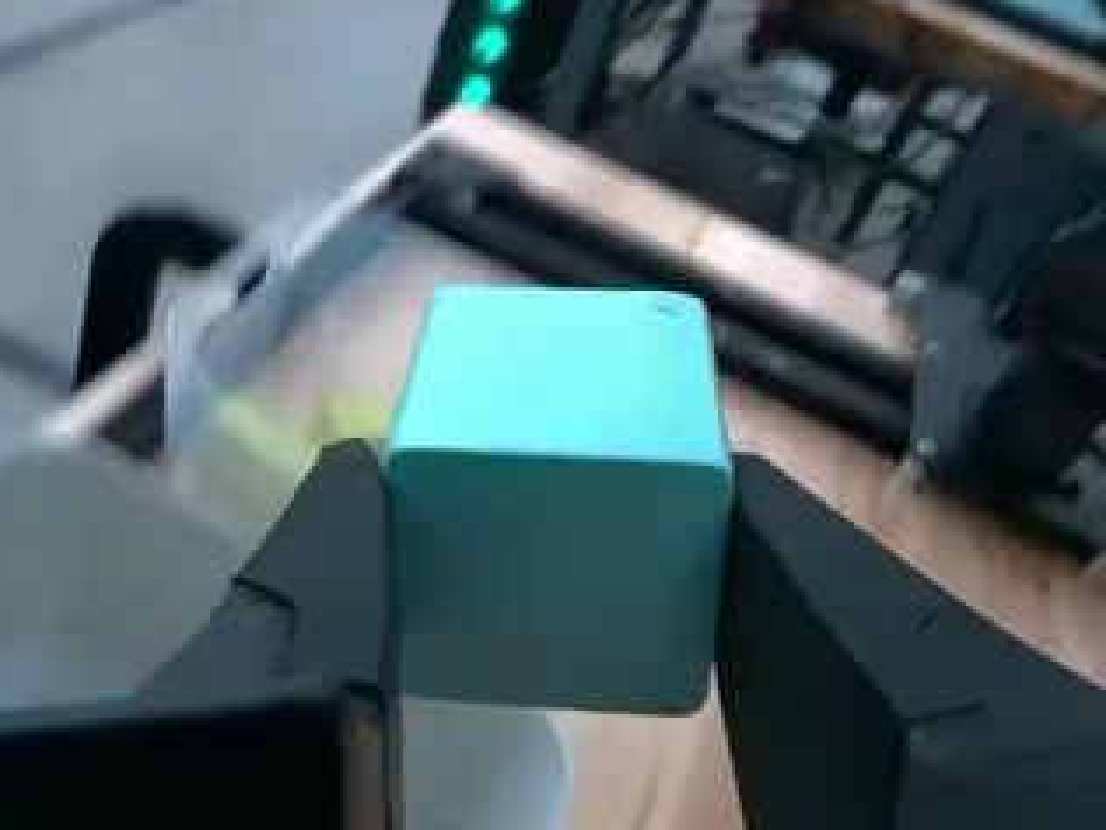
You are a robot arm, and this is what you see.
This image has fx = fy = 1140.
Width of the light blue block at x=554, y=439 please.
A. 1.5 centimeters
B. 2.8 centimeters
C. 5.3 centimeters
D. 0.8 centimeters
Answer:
B
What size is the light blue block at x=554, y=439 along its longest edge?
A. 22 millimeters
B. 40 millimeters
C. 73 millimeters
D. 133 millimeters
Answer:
B
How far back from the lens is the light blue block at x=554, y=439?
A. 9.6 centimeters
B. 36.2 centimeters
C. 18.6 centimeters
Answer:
A
